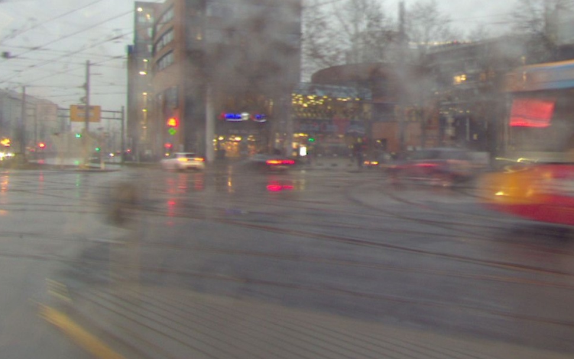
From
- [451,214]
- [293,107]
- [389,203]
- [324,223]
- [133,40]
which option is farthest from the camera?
[293,107]

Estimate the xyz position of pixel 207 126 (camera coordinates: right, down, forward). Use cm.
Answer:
(-1039, -687, 8097)

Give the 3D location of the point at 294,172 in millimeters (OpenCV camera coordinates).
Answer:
(560, -478, 40330)

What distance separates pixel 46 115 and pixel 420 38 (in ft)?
159

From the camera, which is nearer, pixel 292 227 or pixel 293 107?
pixel 292 227

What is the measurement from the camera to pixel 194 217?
1377 cm

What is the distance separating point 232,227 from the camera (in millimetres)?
11599

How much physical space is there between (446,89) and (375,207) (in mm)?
60366

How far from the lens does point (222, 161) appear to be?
7924cm

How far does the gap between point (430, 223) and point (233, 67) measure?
48508 mm

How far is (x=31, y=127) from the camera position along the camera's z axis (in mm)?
79423

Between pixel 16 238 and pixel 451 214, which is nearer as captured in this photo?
pixel 16 238

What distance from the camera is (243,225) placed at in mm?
11799

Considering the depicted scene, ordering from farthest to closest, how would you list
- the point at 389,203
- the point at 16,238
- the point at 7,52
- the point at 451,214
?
the point at 7,52
the point at 389,203
the point at 451,214
the point at 16,238

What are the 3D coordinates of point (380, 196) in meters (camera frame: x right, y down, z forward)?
(3.08, 0.56, 19.26)

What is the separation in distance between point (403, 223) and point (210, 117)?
6351 centimetres

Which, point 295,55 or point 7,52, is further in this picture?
point 295,55

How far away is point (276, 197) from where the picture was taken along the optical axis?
19853mm

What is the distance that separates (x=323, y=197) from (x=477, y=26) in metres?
64.7

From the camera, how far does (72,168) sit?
183 ft

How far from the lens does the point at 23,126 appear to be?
75216 millimetres

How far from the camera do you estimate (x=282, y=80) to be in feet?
198

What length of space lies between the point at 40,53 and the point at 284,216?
18.0 m
